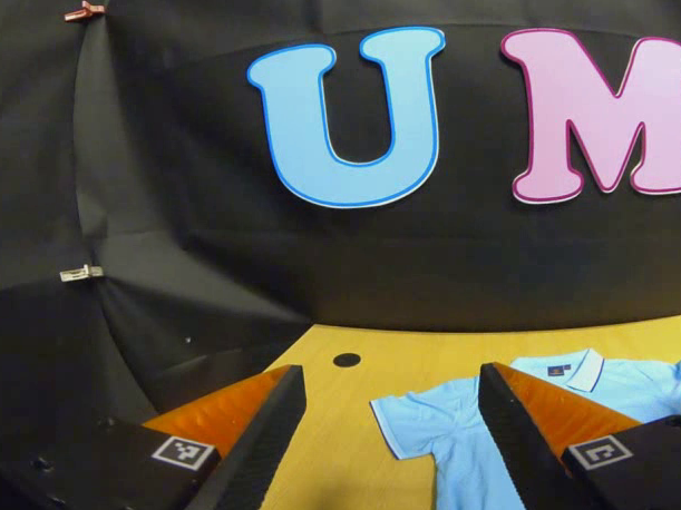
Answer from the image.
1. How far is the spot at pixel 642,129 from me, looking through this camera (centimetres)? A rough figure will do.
37
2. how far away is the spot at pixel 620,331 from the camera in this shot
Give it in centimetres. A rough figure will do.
53
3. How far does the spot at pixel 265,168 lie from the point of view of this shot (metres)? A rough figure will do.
0.61
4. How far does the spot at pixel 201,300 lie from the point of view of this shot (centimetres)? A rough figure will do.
73
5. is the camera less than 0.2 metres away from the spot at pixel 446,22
No.
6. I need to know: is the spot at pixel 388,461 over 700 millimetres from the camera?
No.
